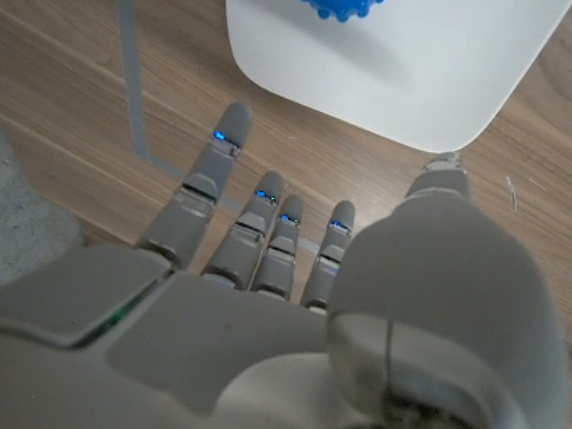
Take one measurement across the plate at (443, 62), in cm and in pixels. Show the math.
Real span ≈ 20.8 cm
Opposite edges: (234, 58), (535, 58)
Span in pixels = 535 - 234 = 301 px
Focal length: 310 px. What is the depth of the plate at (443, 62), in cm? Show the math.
Depth = focal length · real span / span in pixels = 310 · 20.8 / 301 = 21.4 cm
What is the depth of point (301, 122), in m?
0.289
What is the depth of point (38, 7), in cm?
29.3
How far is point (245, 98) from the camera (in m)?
0.290
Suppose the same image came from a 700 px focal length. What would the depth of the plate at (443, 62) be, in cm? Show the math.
Depth = focal length · real span / span in pixels = 700 · 20.8 / 301 = 48.4 cm
